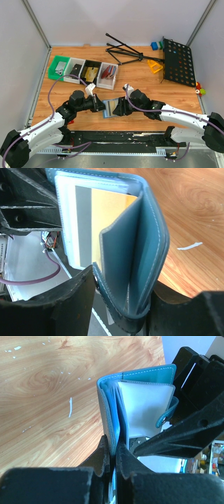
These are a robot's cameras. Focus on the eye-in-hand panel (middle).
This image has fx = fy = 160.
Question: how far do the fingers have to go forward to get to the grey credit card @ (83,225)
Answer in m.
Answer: 0.023 meters

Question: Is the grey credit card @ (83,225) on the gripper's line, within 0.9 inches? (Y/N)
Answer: N

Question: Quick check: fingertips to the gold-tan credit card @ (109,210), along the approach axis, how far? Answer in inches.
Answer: 1.0 inches

